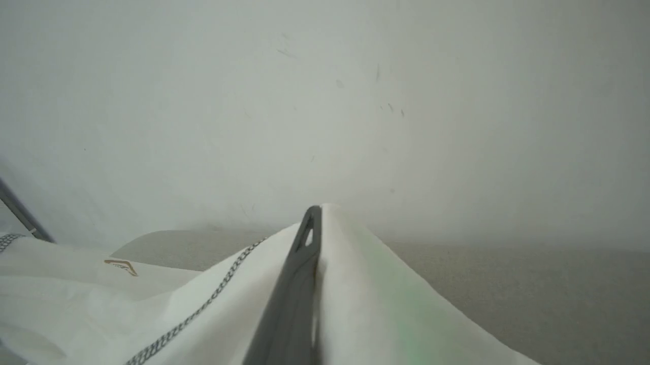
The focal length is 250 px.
camera to the point at [477, 138] distance pls Approximately 38.2cm.
Tell me the distance between the camera and the point at [480, 55]. Approximately 32.6cm.
In this photo, does the point at [590, 262] lie less than 10cm from the point the shot was taken from? No.
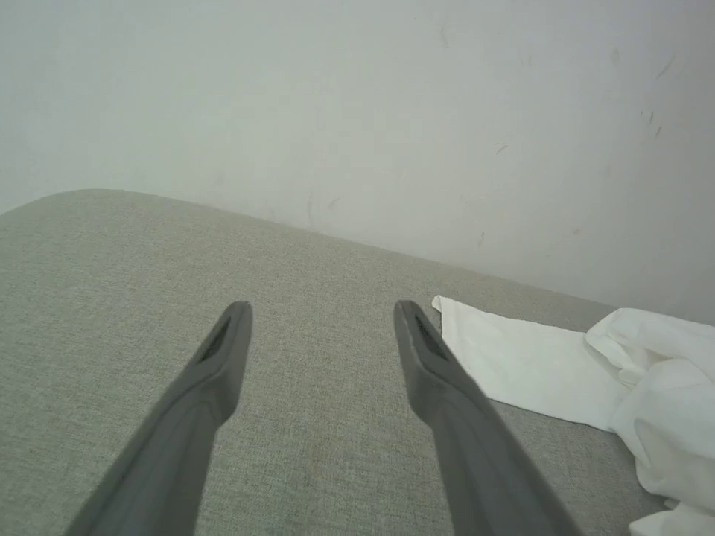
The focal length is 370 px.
camera to the point at [503, 244] distance pls Approximately 56.6cm.
Tell me the distance between the camera and the point at [424, 53]. Approximately 43.7cm.
In this photo, does the point at [279, 505] lie less than 7.7cm from the point the shot was taken from? No.
